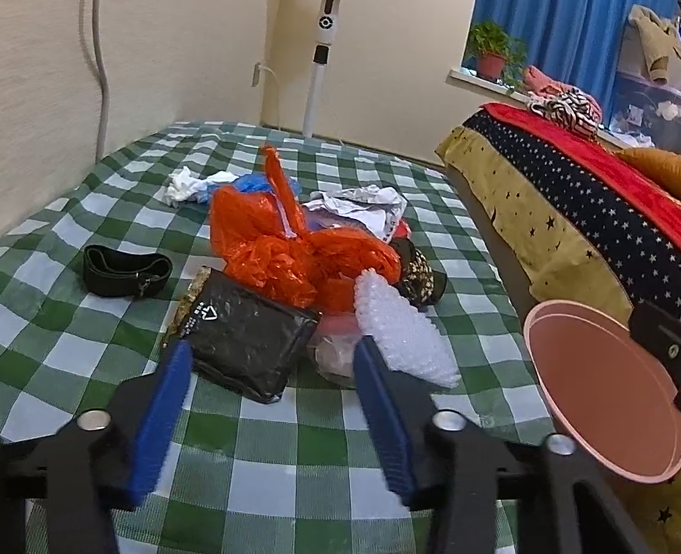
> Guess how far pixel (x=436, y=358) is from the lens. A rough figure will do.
25cm
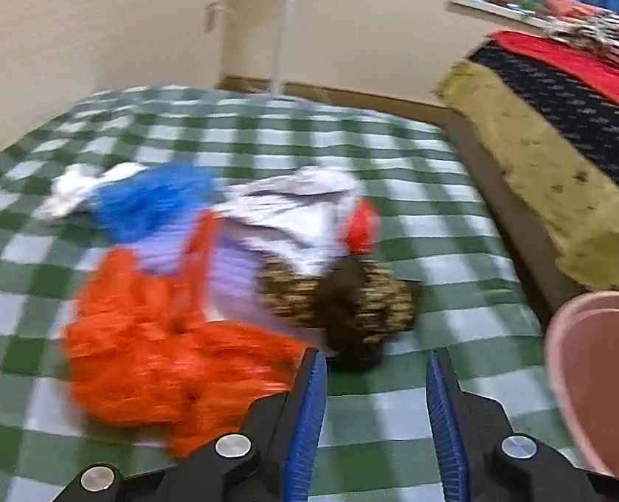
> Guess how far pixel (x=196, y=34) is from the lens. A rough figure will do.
105cm
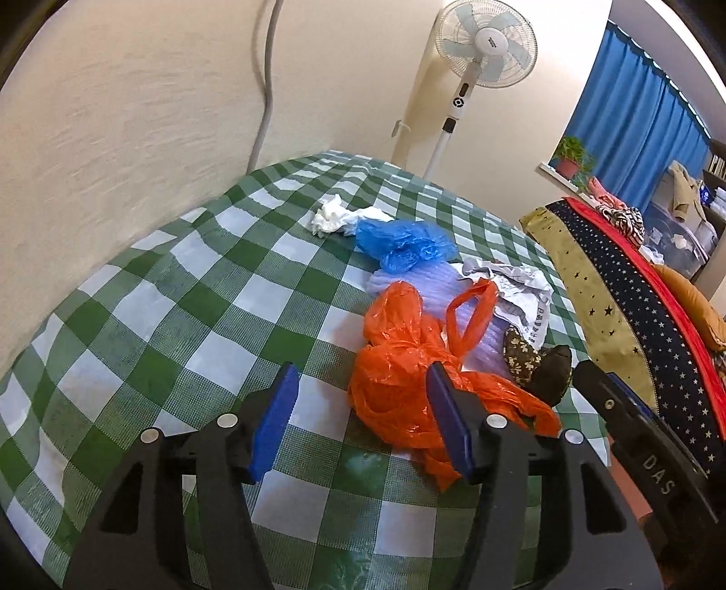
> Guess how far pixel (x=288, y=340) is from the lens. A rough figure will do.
16cm
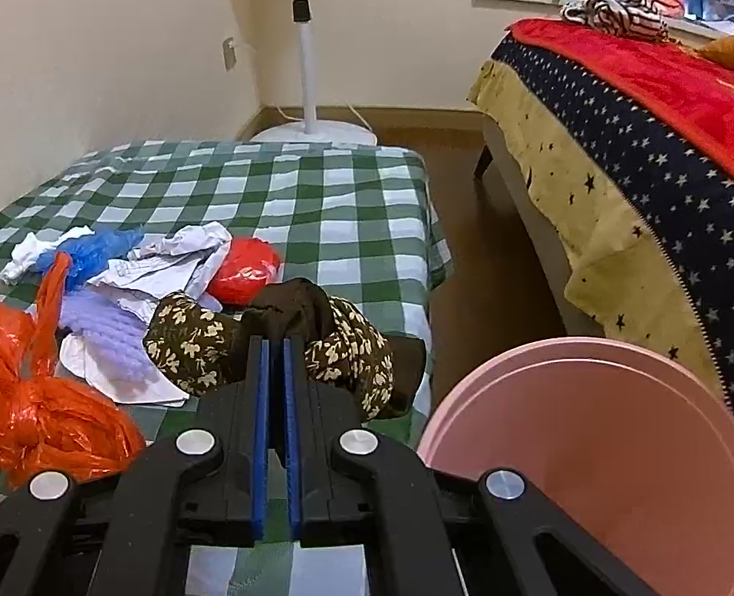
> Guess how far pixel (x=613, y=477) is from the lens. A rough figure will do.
35cm
